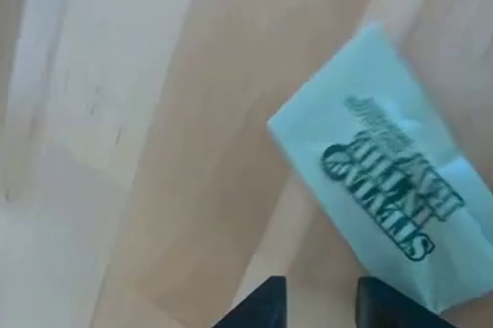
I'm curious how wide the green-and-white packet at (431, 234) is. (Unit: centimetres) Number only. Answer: 3.0
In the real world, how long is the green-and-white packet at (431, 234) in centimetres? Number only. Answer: 5.7
